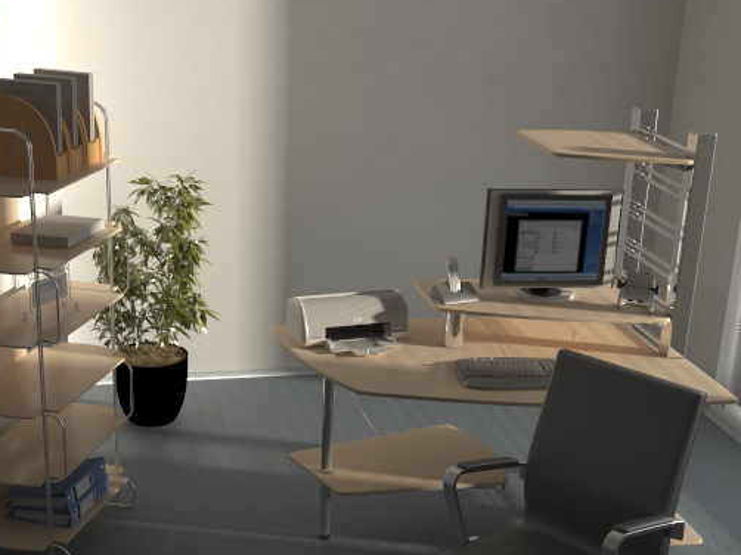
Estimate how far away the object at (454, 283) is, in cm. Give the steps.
Endpoints: (454, 257), (454, 304)
True size: about 17.5 cm
Size in pixels = 304 - 257 = 47 px
Focal length: about 1310 px
Depth = focal length * true size / size in pixels = 1310 * 17.5 / 47 = 487.8 cm
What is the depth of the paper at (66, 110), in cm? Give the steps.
Endpoints: (17, 72), (80, 147)
True size: about 33.0 cm
Size in pixels = sqrt((80 - 17)^2 + (147 - 72)^2) = 98 px
Depth = focal length * true size / size in pixels = 1310 * 33.0 / 98 = 441.1 cm
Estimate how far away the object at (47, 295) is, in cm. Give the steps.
Endpoints: (23, 314), (77, 300)
True size: about 19.4 cm
Size in pixels = sqrt((77 - 23)^2 + (314 - 300)^2) = 56 px
Depth = focal length * true size / size in pixels = 1310 * 19.4 / 56 = 453.8 cm
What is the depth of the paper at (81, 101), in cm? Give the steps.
Endpoints: (46, 67), (88, 144)
True size: about 30.1 cm
Size in pixels = sqrt((88 - 46)^2 + (144 - 67)^2) = 88 px
Depth = focal length * true size / size in pixels = 1310 * 30.1 / 88 = 448.1 cm
